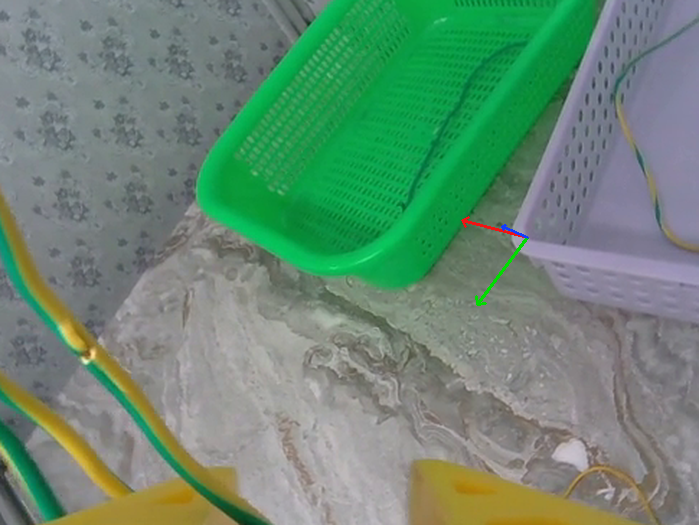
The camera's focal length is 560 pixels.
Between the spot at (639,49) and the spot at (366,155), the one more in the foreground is the spot at (639,49).
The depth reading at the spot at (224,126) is 31in.
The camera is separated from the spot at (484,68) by 22in.
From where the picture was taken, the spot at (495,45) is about 22in away.
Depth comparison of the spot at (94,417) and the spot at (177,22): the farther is the spot at (177,22).
